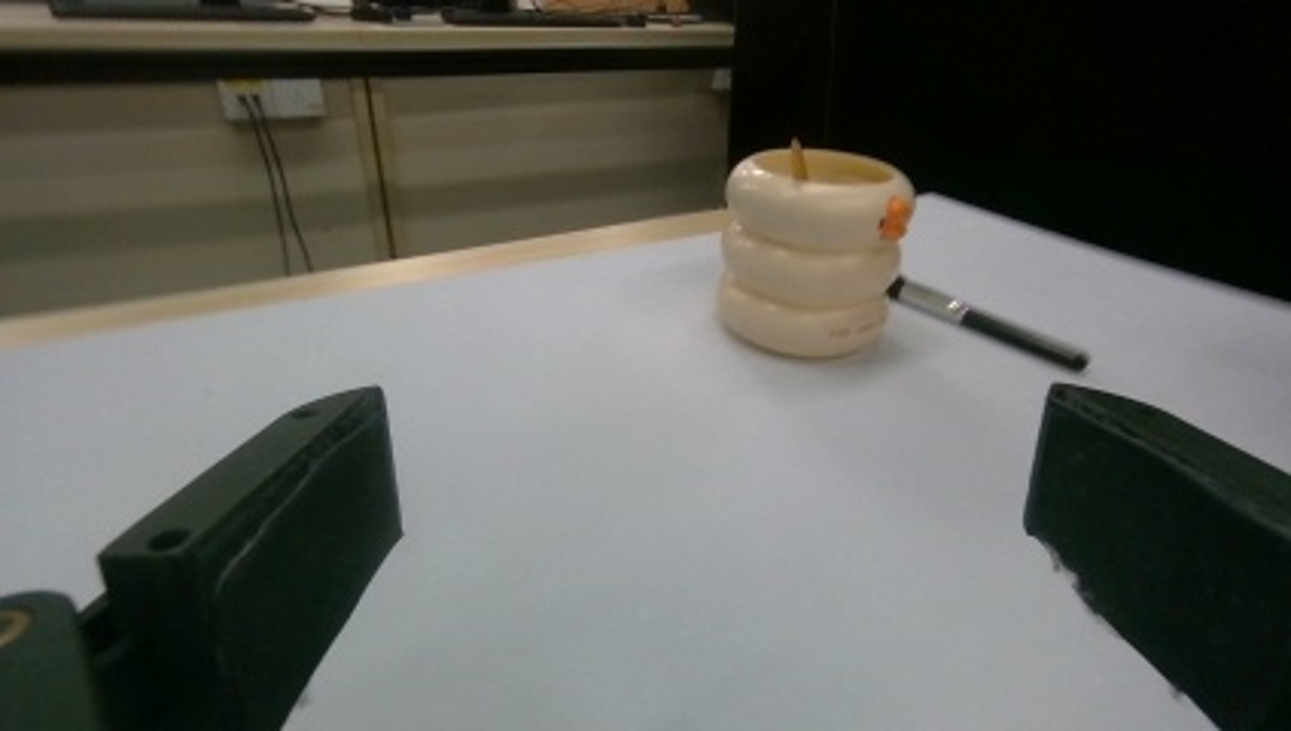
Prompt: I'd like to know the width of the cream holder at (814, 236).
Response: 9.8 cm

